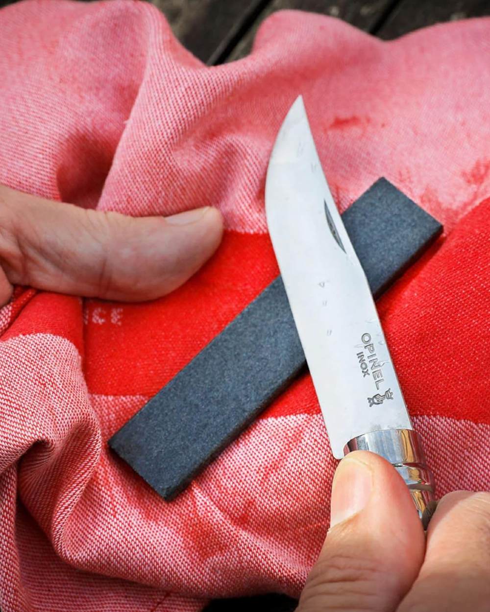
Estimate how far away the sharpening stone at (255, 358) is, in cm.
27.7
